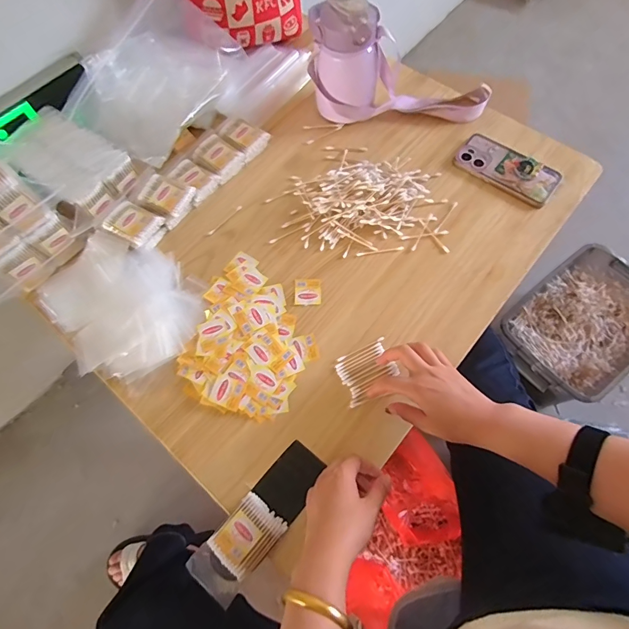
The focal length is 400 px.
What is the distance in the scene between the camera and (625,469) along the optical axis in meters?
0.324

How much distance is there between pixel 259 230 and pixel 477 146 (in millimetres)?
390

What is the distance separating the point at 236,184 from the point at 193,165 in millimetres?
71

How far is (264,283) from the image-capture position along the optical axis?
59.4 centimetres

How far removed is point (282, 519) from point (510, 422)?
28.2 cm

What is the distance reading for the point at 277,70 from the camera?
76.6cm

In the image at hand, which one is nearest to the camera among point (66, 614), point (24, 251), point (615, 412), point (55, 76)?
point (24, 251)

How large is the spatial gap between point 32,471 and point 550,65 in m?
2.010

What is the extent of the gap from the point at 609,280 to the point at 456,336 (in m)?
0.676

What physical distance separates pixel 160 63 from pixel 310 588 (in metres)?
0.753

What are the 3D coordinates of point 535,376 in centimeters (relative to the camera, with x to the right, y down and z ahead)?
(47.3, 13.3, 84.6)

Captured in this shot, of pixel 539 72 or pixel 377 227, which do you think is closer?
pixel 377 227

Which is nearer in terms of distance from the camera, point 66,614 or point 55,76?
point 55,76

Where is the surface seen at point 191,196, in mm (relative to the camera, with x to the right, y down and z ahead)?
(-191, -183, 612)

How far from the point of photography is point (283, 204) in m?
0.638

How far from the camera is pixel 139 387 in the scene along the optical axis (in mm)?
538

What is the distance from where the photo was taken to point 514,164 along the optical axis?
633 millimetres

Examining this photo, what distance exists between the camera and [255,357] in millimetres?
540

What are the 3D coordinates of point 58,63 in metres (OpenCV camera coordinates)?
(-0.423, -0.416, 0.654)

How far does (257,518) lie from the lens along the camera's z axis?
1.523 feet

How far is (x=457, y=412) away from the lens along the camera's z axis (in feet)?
1.383

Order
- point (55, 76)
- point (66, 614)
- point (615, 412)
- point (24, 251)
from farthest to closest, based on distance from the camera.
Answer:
point (615, 412) → point (66, 614) → point (55, 76) → point (24, 251)

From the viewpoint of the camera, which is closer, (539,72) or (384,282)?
(384,282)
